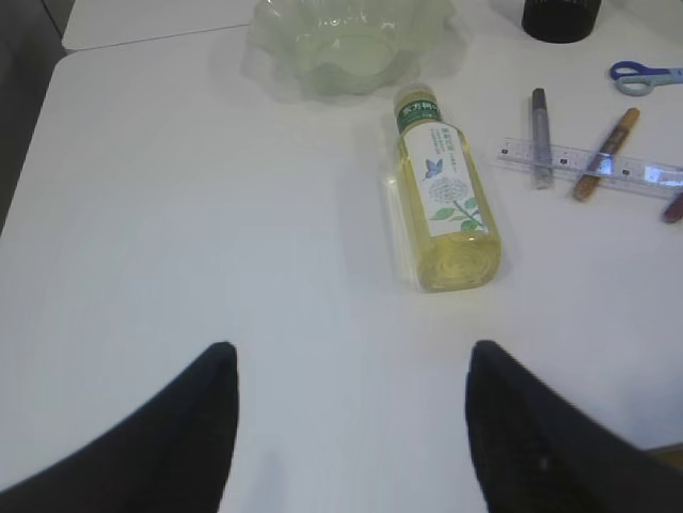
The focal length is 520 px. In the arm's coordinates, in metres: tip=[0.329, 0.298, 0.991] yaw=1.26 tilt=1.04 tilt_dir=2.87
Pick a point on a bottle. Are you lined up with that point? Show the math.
Bottle: at (440, 204)
Spot straight below the gripper: below the picture
Error right in the picture ≈ 0.058 m
Error up in the picture ≈ 0.209 m
Picture right, in the arm's axes = (cos(yaw), sin(yaw)) = (cos(1.26), sin(1.26)) = (0.306, 0.952)
Picture up, in the arm's axes = (-sin(yaw), cos(yaw)) = (-0.952, 0.306)
Move = error right · picture right + error up · picture up = 0.058 · (0.306, 0.952) + 0.209 · (-0.952, 0.306) = (-0.181, 0.119) m
Goal = tip + move = (0.329, 0.298) + (-0.181, 0.119) = (0.148, 0.417) m
Distance to move = √((-0.181)² + 0.119²) = 0.217 m
Lined up (within 0.02 m)? 0.217 ≥ 0.02, so no
